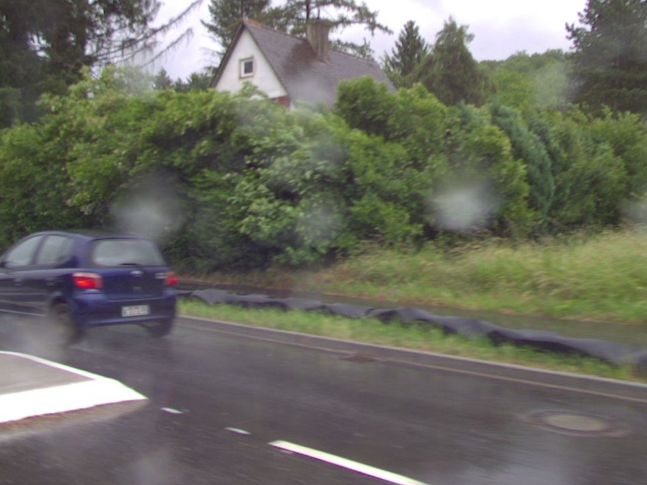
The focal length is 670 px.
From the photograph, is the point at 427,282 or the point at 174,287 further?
the point at 427,282

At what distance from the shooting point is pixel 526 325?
10.9 meters

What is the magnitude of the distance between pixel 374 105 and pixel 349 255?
3929 mm

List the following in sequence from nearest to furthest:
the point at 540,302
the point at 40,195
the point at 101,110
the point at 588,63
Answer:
the point at 540,302 → the point at 101,110 → the point at 40,195 → the point at 588,63

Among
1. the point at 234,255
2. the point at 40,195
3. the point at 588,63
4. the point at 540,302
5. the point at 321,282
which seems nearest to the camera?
the point at 540,302

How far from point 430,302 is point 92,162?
9339 mm

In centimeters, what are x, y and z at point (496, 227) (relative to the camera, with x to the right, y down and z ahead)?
(438, -39, 1710)

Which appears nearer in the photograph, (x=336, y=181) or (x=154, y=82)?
(x=336, y=181)

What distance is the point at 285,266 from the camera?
14.4 m

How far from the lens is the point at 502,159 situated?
650 inches

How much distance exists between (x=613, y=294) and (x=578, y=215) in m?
14.3

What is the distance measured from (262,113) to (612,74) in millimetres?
46640

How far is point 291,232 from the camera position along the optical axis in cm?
1346

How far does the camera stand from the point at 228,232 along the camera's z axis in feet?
47.8

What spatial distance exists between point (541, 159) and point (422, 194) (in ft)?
21.4

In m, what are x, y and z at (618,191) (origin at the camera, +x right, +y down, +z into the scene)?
(12.66, -2.14, 29.00)

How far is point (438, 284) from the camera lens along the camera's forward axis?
503 inches

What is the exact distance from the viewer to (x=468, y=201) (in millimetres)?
16700

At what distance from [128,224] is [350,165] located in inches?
253

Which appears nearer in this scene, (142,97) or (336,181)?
(336,181)

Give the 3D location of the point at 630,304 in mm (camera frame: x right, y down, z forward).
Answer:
(4766, 923, 10577)

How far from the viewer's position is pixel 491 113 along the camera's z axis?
80.5 ft

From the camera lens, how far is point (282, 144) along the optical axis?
14.4 meters
